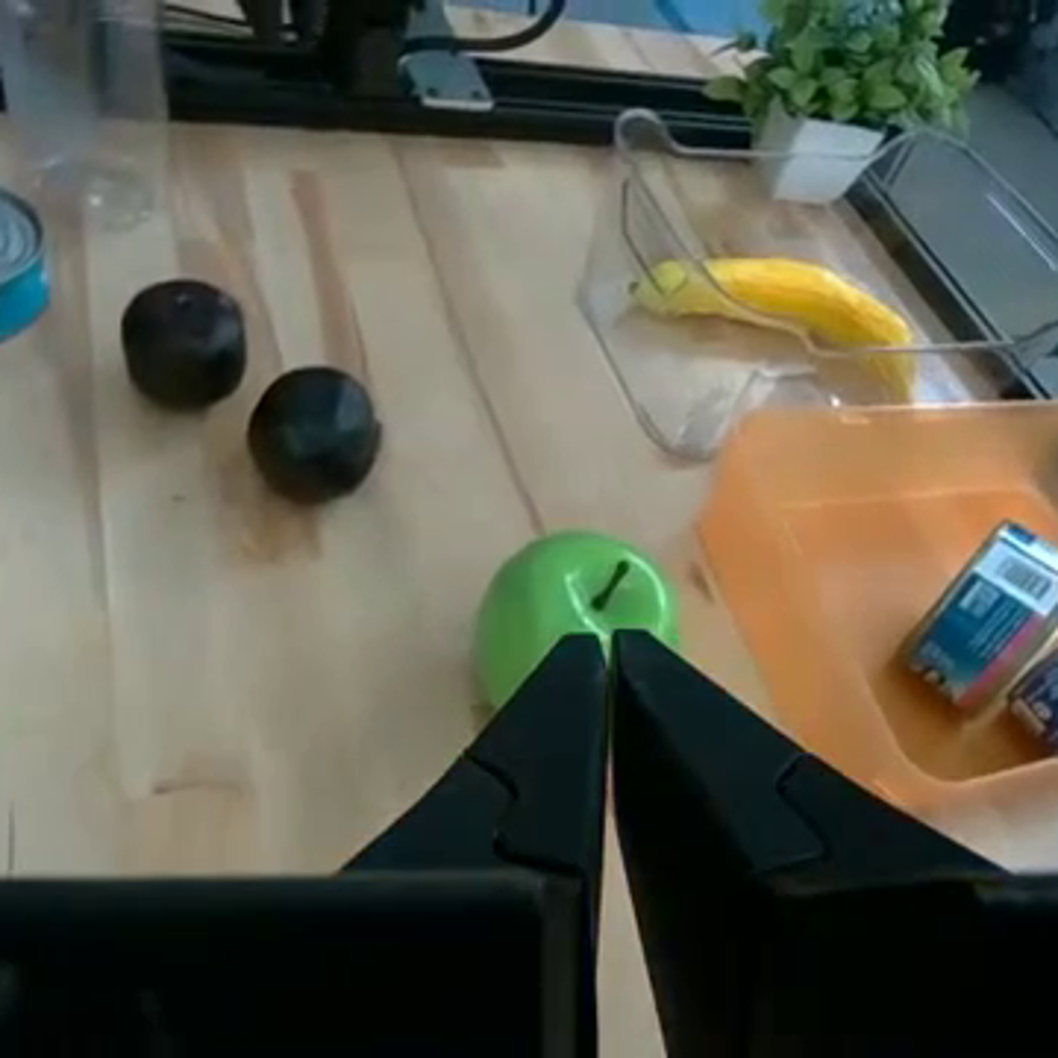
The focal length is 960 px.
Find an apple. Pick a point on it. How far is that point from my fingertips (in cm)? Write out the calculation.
Where the fingertips would meet: at (626, 684), depth ≈ 10.9 cm
Apple: at (580, 586), depth ≈ 35.3 cm
Ahead = object depth − fingertip depth = 35.3 − 10.9 = 24.4 cm
Right of the fingertips ≈ 0.7 cm
Down from the fingertips ≈ 0.6 cm
Distance = √(ahead² + right² + down²) = √(24.4² + 0.7² + 0.6²) = 24.4 cm
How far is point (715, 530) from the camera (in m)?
0.458
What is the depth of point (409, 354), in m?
0.503
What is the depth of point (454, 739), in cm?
37.5
